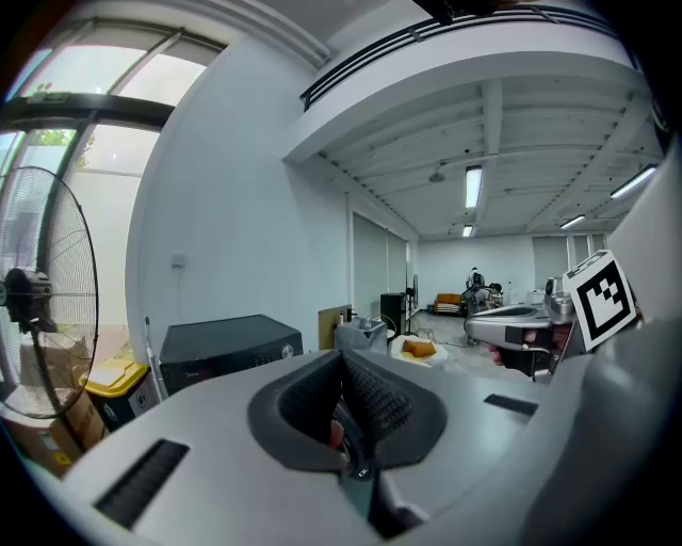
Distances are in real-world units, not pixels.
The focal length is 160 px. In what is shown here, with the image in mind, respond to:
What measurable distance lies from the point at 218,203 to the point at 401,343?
9.717ft

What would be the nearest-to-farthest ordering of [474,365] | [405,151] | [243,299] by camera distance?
[243,299]
[405,151]
[474,365]

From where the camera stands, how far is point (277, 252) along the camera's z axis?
5.104 feet

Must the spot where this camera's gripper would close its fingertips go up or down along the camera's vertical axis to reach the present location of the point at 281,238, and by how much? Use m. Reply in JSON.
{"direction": "up", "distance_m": 0.362}

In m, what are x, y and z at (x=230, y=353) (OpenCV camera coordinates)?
(-0.423, 0.332, 0.512)

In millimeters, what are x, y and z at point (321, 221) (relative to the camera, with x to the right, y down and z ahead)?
(-241, -613, 2045)

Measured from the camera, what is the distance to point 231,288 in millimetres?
1201

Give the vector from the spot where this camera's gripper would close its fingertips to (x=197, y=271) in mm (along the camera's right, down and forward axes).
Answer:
(-1093, -29, 886)

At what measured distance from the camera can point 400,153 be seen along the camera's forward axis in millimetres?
1765

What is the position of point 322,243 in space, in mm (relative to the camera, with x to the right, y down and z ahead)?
(-224, -317, 2049)

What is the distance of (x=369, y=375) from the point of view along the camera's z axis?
0.08m

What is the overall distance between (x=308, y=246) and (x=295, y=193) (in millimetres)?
642

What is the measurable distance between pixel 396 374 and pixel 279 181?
1918mm

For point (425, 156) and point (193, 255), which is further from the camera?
point (425, 156)

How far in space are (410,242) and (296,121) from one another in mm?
5160

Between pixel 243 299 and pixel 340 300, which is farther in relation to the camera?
pixel 340 300

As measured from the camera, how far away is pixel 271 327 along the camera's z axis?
2.746 ft

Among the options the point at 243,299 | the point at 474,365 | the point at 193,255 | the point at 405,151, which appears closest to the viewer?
the point at 193,255

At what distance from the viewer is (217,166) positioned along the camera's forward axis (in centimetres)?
106.7

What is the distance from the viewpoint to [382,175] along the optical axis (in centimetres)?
231.7

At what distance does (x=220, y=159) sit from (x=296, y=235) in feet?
3.53

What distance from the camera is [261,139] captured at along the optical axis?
1358mm

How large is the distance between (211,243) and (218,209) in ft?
0.97

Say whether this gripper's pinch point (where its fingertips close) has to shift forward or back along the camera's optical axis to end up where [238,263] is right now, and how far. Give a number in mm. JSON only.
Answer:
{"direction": "forward", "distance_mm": 1144}

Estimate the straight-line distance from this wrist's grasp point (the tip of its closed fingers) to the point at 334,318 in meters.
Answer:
2.09

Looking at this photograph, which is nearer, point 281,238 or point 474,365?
point 281,238

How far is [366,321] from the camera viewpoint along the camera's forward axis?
2.21 m
